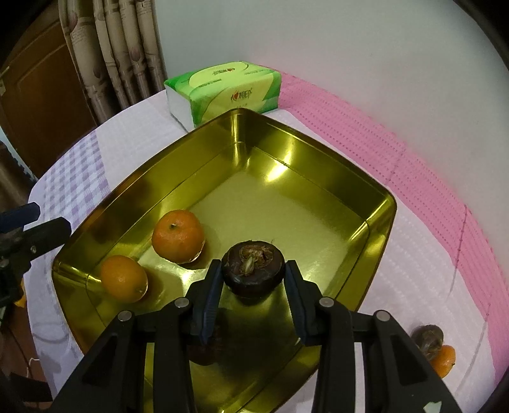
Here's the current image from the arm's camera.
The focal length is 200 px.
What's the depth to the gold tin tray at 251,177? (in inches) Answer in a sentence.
From the viewpoint of this photo, the gold tin tray at 251,177 is 7.5 in away.
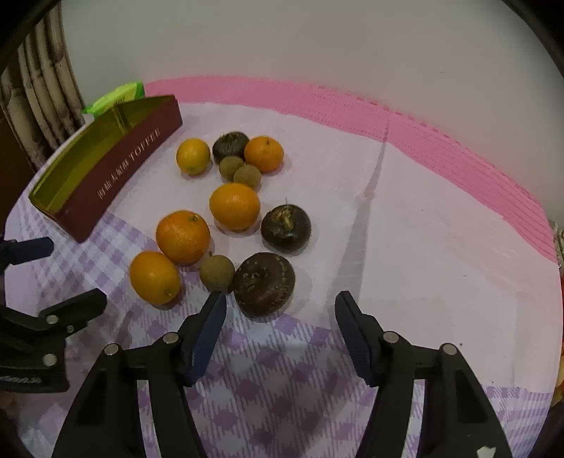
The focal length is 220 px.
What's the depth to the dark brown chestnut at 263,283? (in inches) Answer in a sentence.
From the viewpoint of this photo, the dark brown chestnut at 263,283 is 4.9 in away.
